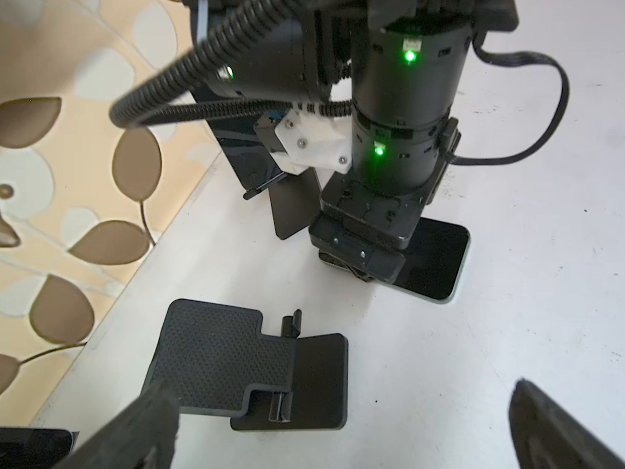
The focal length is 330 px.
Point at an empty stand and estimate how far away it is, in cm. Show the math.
Location: (229, 368)
Edges: (152, 359), (347, 377)
Span in the image = √((347 - 152)² + (377 - 359)²) = 196 px
Actual span ≈ 15.0 cm
Depth = focal length × actual span / span in the image = 330 × 15.0 / 196 = 25.3 cm
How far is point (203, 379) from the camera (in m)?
0.23
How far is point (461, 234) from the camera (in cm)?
30.4
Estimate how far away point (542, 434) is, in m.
0.08
